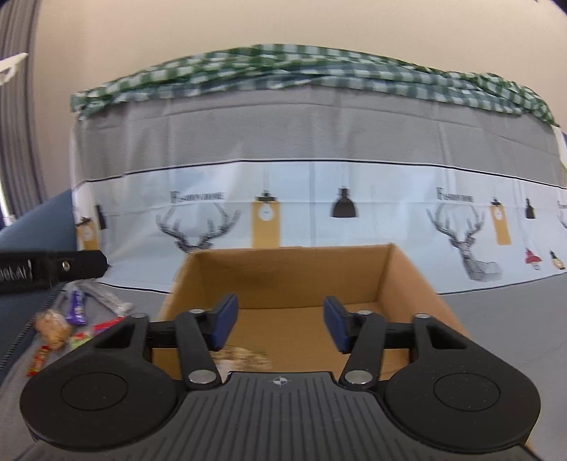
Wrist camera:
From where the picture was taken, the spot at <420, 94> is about 52.4 cm away.
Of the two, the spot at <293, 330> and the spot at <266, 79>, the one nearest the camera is the spot at <293, 330>.
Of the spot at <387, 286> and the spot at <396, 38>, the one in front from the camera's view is the spot at <387, 286>.
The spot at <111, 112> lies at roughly 51.0 cm from the camera.
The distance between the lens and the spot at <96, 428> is 3.3 cm.
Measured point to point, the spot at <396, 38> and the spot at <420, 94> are 25.9 cm apart.
